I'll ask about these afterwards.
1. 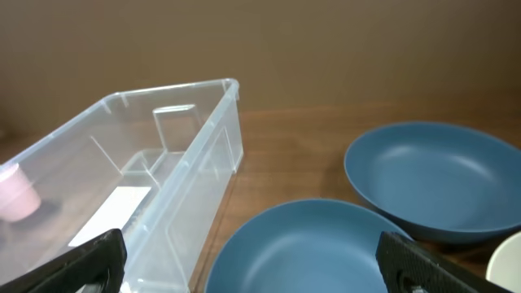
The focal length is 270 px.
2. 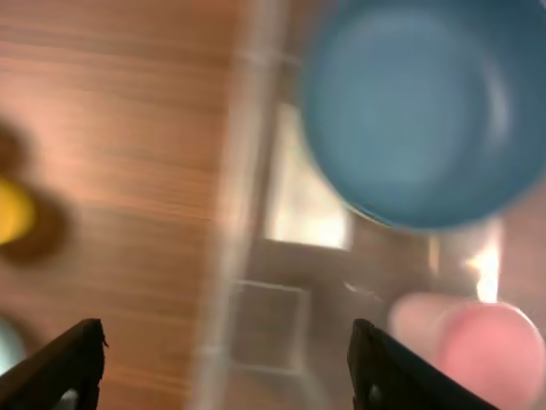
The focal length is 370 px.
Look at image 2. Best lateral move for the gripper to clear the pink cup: left.
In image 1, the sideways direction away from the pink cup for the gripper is right.
